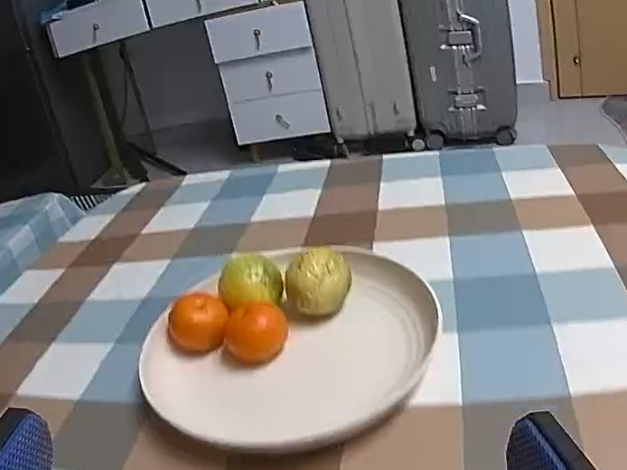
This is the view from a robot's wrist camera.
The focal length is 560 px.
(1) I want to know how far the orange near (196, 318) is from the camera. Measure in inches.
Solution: about 15.1 in
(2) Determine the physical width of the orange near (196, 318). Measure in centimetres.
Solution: about 4.0 cm
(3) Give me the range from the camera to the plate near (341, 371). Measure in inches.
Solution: about 13.9 in
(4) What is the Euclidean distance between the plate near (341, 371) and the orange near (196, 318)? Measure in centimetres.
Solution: about 10.7 cm
